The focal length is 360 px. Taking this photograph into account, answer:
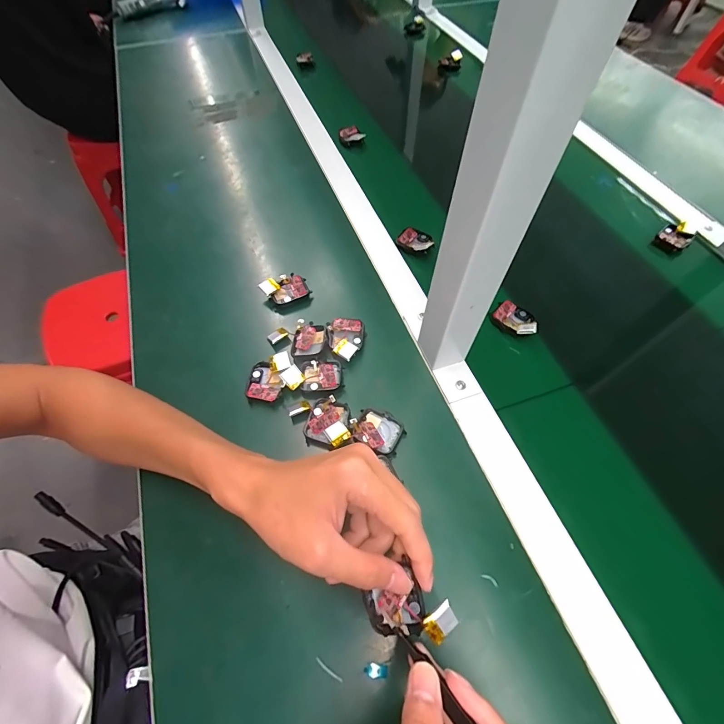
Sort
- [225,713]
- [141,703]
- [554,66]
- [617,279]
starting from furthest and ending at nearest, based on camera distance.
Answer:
[617,279] > [141,703] > [225,713] > [554,66]

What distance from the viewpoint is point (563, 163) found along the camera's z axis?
1.821 ft

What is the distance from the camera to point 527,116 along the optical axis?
175 millimetres

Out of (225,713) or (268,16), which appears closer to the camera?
(225,713)

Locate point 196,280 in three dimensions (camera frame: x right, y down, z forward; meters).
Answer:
(-0.211, -0.103, 0.461)

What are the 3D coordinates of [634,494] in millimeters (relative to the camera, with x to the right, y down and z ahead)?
(251, 123, 334)

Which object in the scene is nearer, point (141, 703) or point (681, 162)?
point (141, 703)

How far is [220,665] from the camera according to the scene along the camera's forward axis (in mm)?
271

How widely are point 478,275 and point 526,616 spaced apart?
265 mm

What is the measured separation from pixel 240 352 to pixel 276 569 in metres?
0.221

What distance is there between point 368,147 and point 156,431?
558 millimetres

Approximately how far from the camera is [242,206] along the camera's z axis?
1.713 feet

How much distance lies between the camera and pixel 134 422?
29.6 cm

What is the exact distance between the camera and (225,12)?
0.946 meters

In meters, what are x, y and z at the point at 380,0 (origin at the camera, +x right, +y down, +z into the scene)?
(0.053, -1.045, 1.048)

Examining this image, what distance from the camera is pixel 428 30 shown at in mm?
943

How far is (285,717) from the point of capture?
25.4 cm

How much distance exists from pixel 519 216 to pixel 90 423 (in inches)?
14.38

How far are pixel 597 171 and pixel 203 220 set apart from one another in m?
0.590

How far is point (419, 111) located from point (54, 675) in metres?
1.424

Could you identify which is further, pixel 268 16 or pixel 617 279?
pixel 268 16

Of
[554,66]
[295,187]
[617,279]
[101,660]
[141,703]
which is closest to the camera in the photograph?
[554,66]

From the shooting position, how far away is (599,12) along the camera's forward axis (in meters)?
0.146
